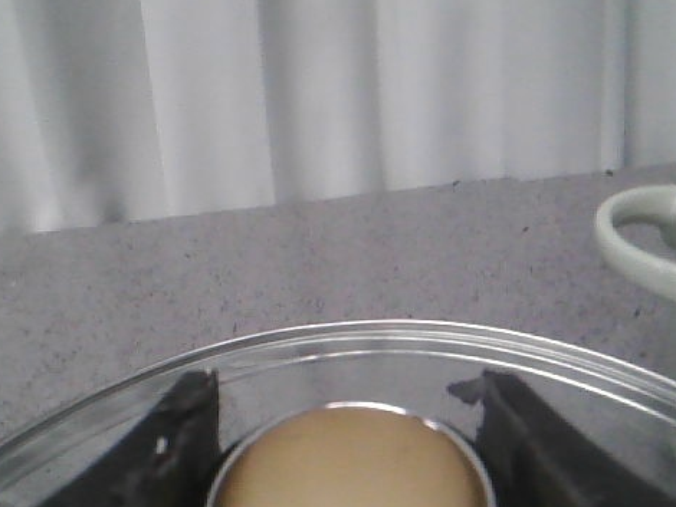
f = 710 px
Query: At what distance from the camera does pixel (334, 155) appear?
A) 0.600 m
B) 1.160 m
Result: A)
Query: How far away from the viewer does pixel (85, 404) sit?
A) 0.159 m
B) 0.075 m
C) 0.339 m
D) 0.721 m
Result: A)
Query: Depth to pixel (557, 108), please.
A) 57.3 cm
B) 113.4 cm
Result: A)
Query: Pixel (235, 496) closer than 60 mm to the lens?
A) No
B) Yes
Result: A)
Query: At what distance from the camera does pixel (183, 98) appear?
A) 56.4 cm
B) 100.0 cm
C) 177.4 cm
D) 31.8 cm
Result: A)
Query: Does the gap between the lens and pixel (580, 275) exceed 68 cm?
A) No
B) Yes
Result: A)
